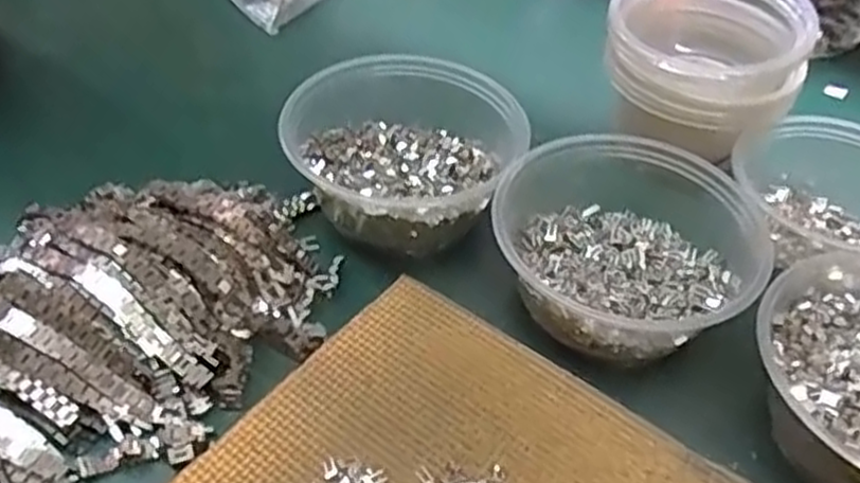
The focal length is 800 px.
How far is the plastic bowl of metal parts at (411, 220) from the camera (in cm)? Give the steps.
Edges: (277, 135), (531, 135)
Real span ≈ 14.8 cm
Span in the image = 531 - 277 = 254 px
Distance from the camera = focal length · real span / span in the image = 800 · 14.8 / 254 = 46.6 cm
